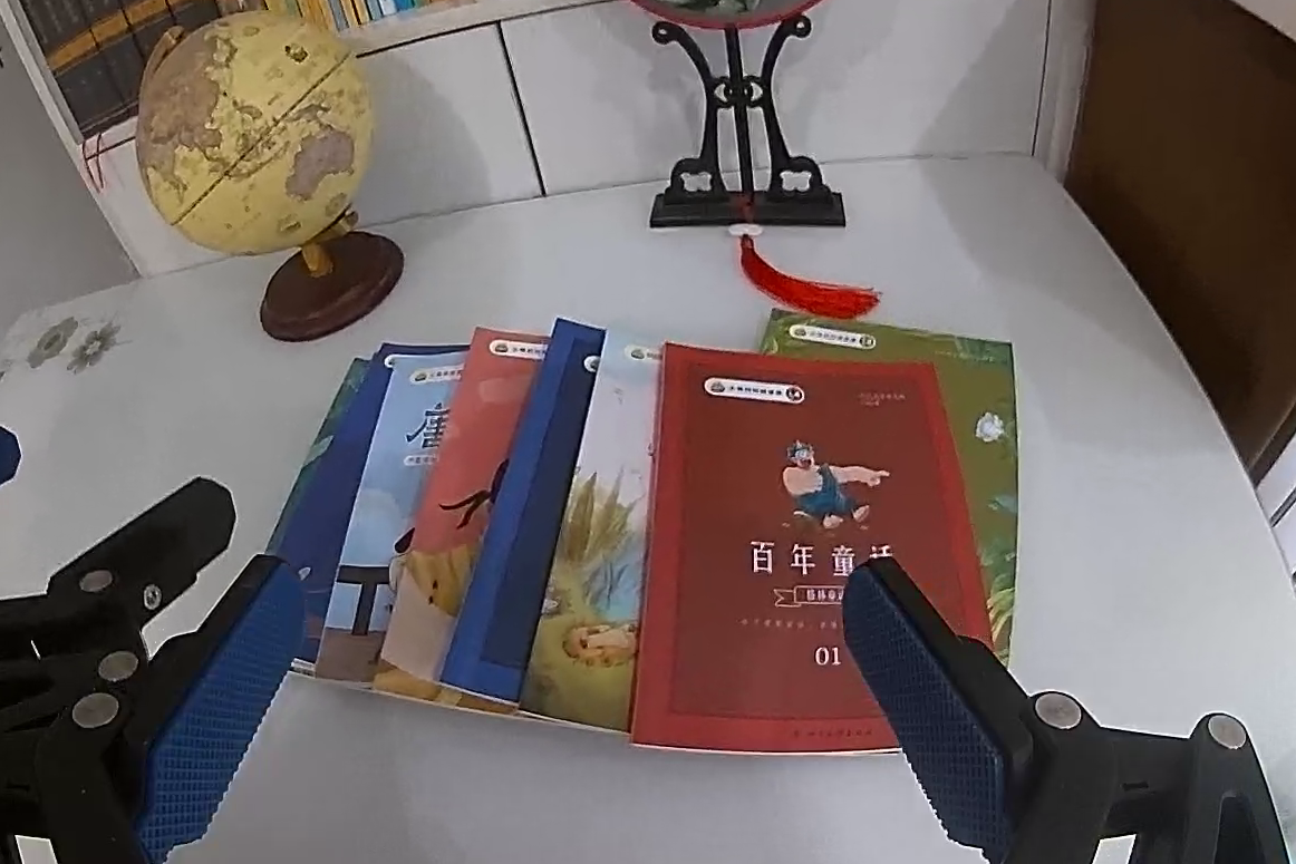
From the camera's view, which of left or right makes the statement 'the red book located at <790, 465> lies to the ___ of the blue book located at <492, 636>' true? right
In a photo editor, should I drag the blue book located at <492, 636> right or left to bring it horizontally closer to the green book located at <976, 374>? right
On a mirror-reversed display of this view, which side of the red book located at <790, 465> would the dark-blue book located at <312, 530> show up on, left or right? right
Which way should the camera pan to bring the green book located at <976, 374> to the centre of the view, left or right? right
